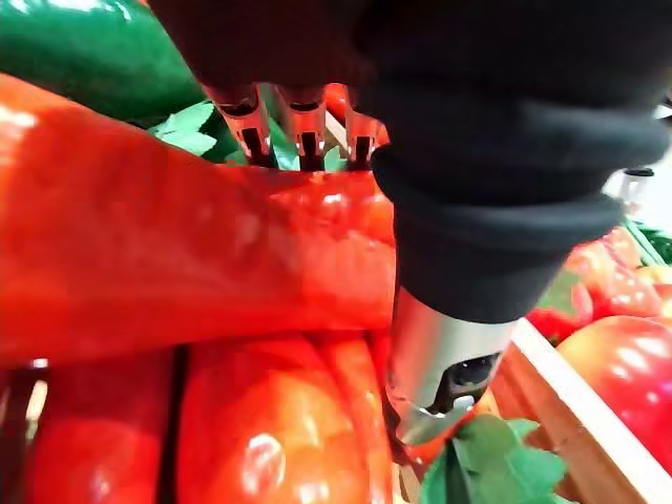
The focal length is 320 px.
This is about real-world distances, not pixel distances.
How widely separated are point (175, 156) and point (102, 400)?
0.075 metres

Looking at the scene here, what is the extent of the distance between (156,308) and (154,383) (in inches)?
1.26

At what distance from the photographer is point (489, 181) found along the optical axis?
0.054 meters

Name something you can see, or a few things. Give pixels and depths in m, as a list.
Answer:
- glossy orange-red carrot (188, 253): 0.087 m

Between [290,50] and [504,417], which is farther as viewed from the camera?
[504,417]

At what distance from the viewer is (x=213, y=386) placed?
0.098m

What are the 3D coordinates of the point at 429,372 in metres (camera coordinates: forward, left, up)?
(0.085, -0.023, -0.030)

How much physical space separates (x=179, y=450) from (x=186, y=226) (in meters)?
0.067

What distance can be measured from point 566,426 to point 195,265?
14.2cm

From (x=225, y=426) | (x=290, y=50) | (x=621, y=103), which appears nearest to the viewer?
(x=621, y=103)

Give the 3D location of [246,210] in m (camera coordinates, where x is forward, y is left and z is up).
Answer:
(0.095, 0.030, 0.015)

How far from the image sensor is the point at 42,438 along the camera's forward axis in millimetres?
90

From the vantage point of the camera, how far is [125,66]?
16.0 centimetres

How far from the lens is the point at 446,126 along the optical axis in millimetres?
50

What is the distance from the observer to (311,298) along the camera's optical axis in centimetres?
10.0

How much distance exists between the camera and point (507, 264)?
0.064m

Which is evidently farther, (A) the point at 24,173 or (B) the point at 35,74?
(B) the point at 35,74

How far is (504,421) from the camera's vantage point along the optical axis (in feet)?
0.394
